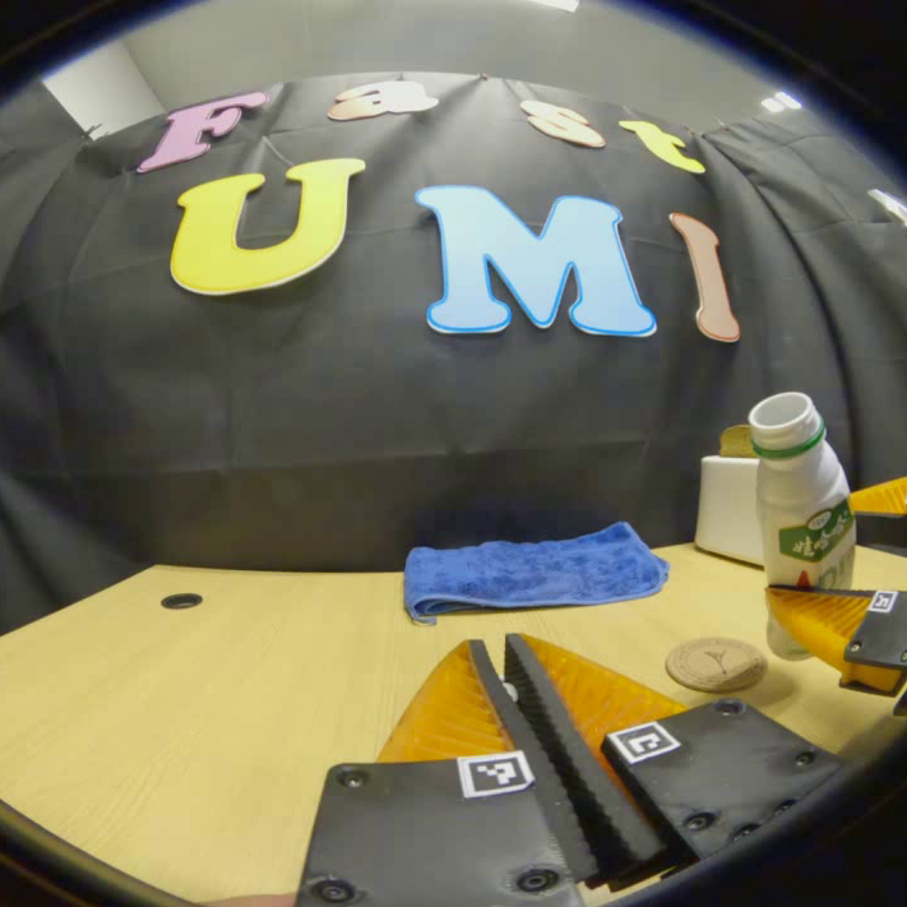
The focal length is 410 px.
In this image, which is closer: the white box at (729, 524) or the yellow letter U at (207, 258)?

The white box

